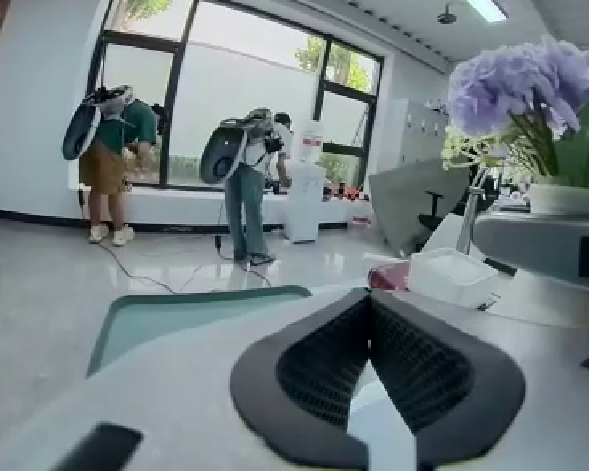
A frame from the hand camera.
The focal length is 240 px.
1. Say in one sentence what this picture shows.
A dark gripper is in front of a pale table in a bright room, with purple flowers on the right and two people wearing bulky gear on their backs near a large window.
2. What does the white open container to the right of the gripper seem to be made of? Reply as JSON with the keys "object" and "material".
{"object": "white open container", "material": "plastic"}
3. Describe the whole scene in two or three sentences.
This is a bright indoor room with a shiny pale floor and a large dark-framed window with greenery outside. Two people with bulky devices on their backs lean forward near the window, and a white water dispenser stands beside them. In the foreground are a black two-sided gripper, a pale table surface, a white container and a vase of purple flowers.
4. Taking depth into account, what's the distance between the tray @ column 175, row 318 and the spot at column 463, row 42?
12.5 ft
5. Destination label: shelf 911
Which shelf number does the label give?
Shelf 911
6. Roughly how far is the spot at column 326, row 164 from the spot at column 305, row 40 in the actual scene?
5.5 ft
